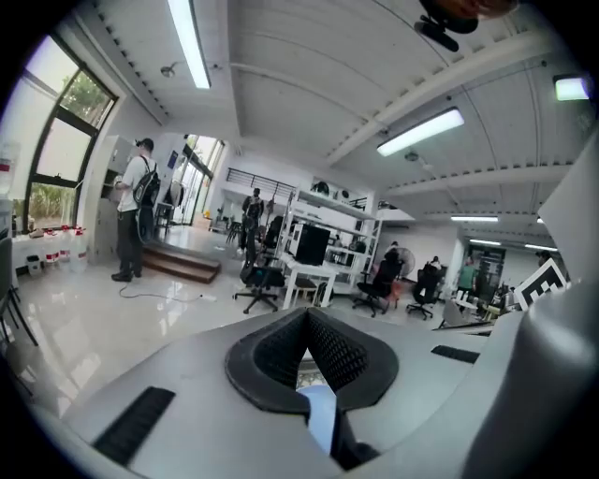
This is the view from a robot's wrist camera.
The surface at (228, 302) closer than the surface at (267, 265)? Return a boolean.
True
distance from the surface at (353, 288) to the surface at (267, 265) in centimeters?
~216 centimetres
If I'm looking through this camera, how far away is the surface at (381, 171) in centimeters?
~270 centimetres
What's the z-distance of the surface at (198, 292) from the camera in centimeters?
~161 centimetres
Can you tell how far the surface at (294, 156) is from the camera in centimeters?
~272 centimetres
